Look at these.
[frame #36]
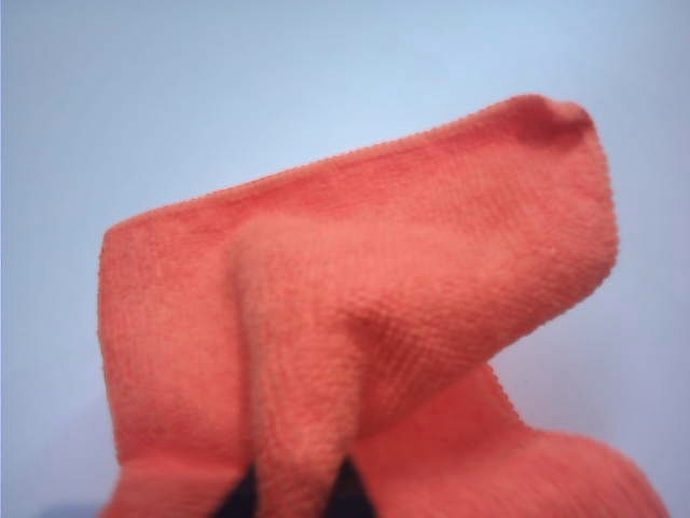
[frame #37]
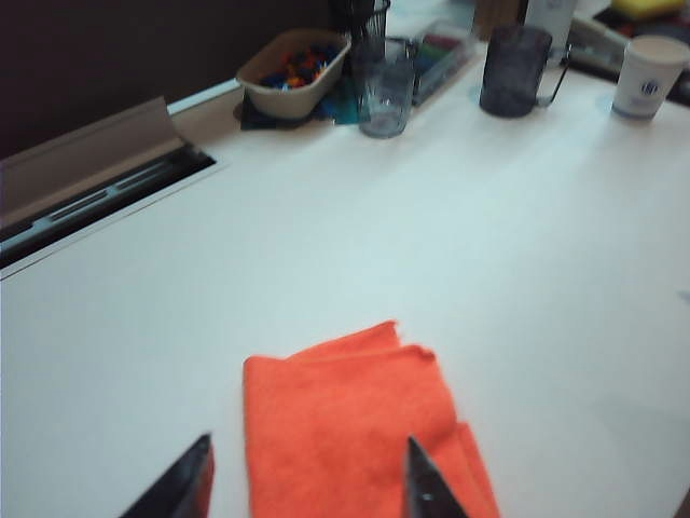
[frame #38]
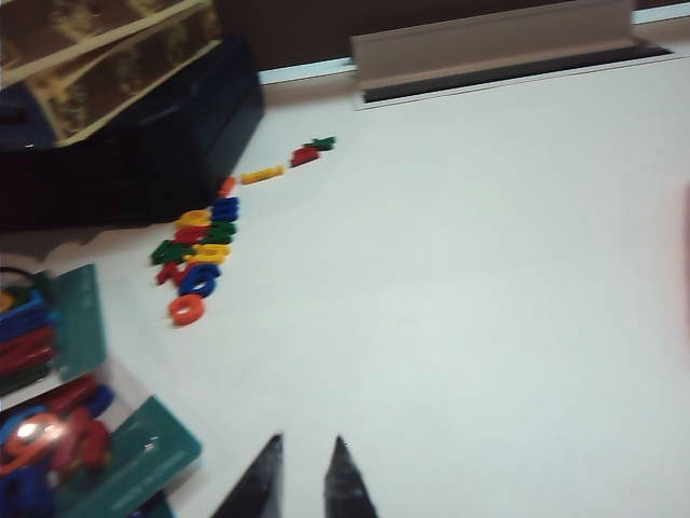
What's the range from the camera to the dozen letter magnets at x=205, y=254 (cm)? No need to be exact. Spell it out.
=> thirty-seven centimetres
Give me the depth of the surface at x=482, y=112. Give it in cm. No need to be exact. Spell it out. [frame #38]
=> fifty-one centimetres
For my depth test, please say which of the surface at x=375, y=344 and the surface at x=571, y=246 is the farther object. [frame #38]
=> the surface at x=571, y=246
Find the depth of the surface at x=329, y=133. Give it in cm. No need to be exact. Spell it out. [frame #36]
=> twenty-five centimetres
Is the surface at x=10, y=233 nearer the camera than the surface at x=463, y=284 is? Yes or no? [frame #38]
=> no
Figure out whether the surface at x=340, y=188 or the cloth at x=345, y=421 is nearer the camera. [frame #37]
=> the cloth at x=345, y=421
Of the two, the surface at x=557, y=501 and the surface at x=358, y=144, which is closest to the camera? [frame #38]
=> the surface at x=557, y=501
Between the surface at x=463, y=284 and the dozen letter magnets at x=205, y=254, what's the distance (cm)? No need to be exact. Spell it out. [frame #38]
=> nineteen centimetres
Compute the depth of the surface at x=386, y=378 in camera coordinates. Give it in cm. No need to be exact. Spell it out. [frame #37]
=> thirty-nine centimetres
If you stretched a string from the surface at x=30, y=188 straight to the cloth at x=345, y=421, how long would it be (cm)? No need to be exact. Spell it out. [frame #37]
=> forty-five centimetres
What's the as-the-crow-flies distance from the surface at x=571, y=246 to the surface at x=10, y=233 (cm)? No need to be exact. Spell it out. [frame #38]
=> forty-seven centimetres
